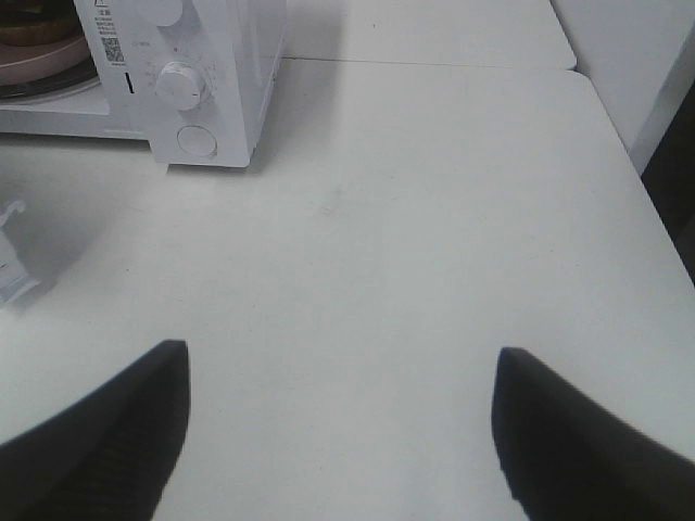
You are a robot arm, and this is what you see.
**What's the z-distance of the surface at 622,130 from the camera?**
Maybe 60.4 centimetres.

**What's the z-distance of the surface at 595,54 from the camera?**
Maybe 67.8 centimetres.

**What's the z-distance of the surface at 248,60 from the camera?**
Maybe 49.2 centimetres.

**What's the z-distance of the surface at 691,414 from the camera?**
Maybe 37.7 centimetres.

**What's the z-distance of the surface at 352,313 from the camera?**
Maybe 43.0 centimetres.

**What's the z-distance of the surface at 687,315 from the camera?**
Maybe 43.4 centimetres.

